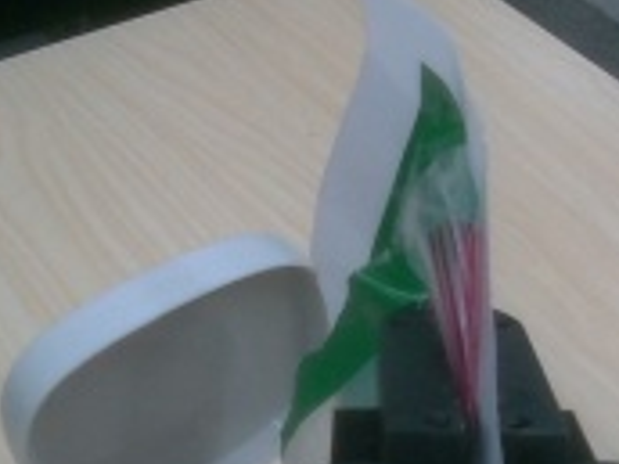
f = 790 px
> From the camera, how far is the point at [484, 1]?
~56.3 cm
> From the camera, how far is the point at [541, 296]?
~38.2 cm
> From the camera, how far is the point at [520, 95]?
~49.2 cm
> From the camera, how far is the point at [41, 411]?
~14.1 cm
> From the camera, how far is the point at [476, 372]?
~8.5 cm
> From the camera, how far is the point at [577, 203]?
~42.8 cm
